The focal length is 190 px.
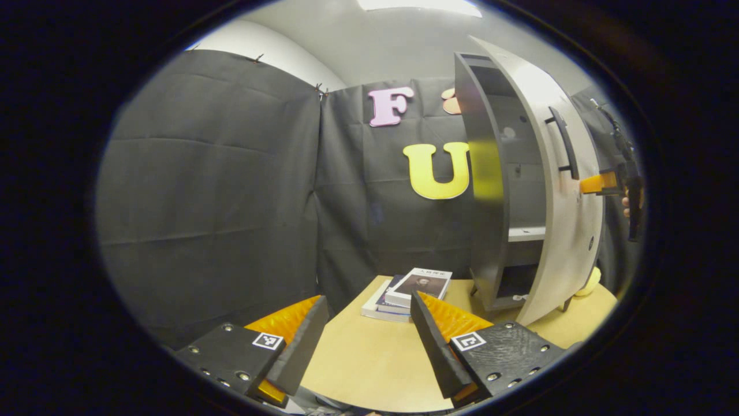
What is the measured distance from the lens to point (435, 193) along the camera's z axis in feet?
0.776

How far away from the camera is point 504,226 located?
9.4 cm

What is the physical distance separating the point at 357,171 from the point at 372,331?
9.36 inches

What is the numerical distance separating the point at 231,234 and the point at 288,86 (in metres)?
0.293

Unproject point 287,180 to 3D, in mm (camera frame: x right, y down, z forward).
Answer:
(-117, -49, 246)

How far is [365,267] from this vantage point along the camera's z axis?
276mm

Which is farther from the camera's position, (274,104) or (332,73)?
(332,73)

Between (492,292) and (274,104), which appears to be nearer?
(492,292)

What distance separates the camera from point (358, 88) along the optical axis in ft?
0.945

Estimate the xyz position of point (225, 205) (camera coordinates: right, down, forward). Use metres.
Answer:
(-0.170, -0.006, 0.173)

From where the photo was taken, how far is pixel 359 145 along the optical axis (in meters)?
0.277

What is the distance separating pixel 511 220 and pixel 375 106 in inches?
11.24

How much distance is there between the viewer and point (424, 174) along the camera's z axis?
24.3 centimetres

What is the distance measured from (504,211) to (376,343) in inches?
5.82

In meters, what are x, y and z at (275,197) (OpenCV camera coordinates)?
(-0.127, -0.020, 0.230)

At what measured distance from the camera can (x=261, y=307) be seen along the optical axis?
0.194 m

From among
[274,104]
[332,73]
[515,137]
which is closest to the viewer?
[515,137]

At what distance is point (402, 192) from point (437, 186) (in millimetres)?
50

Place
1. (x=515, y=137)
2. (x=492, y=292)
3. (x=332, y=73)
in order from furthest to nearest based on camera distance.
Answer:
(x=332, y=73)
(x=515, y=137)
(x=492, y=292)

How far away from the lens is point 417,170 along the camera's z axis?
24.6 centimetres

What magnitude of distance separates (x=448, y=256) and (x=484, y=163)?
16.1cm

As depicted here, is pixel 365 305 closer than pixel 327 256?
Yes

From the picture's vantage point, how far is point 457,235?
23.2cm
